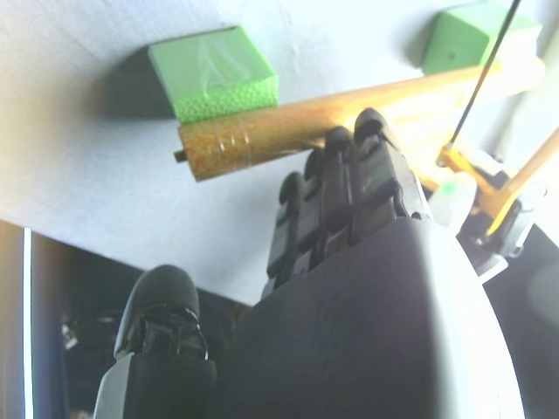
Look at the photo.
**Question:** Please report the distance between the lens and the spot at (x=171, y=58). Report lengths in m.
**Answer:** ~0.163 meters

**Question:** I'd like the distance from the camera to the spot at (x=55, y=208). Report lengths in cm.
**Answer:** ~23.5 centimeters

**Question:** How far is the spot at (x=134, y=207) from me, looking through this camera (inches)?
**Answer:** ~10.6 inches

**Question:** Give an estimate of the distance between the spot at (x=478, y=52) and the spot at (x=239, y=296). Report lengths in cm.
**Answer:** ~48.3 centimeters

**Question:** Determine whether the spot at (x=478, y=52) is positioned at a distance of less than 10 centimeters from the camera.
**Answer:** no

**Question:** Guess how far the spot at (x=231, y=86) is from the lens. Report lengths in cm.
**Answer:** ~14.6 centimeters

